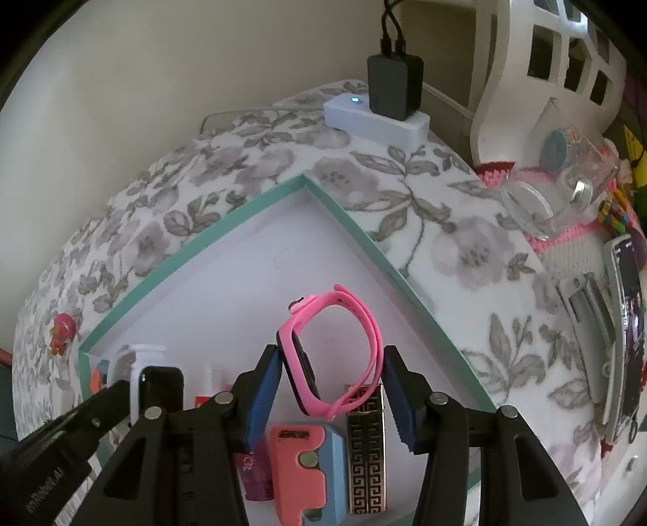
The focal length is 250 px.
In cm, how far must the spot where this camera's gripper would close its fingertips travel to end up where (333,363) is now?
2.1

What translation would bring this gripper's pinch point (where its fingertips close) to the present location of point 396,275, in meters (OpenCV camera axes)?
(0.038, -0.042, 0.007)

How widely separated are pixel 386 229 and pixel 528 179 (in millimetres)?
173

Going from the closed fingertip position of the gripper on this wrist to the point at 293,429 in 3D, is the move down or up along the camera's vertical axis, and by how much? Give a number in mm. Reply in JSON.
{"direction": "down", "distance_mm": 39}

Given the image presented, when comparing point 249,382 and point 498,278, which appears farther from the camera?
point 498,278

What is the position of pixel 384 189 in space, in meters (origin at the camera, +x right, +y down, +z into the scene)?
(0.048, -0.082, 0.198)

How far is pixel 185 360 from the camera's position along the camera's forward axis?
16.1 cm

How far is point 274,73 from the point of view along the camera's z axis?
293 mm

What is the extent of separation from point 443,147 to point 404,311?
0.622 feet

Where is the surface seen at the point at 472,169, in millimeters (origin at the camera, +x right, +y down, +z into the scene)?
(143, -114, 198)

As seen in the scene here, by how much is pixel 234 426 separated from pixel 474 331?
0.15 meters

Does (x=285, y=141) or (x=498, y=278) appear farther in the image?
(x=285, y=141)

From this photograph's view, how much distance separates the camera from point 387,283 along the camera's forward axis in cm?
15.3

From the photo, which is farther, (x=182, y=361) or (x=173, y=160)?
(x=173, y=160)

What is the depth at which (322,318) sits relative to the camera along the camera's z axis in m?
0.16

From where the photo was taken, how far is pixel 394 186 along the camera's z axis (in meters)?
0.20

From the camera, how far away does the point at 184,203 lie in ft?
0.78

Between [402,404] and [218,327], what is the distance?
0.14 m

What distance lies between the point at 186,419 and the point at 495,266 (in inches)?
8.04

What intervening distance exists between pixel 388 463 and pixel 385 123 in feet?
0.92

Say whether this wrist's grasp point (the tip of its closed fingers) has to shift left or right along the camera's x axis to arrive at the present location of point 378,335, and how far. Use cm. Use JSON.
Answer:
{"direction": "right", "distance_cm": 2.3}

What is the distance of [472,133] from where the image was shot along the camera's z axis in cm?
19.1

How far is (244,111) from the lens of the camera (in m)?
0.32

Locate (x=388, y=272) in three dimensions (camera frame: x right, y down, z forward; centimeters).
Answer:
(3.5, -0.8, 14.2)

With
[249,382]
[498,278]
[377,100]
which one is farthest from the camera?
[377,100]

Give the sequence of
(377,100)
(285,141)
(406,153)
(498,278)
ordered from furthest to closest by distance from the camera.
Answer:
(285,141), (406,153), (377,100), (498,278)

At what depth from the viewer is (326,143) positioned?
0.24m
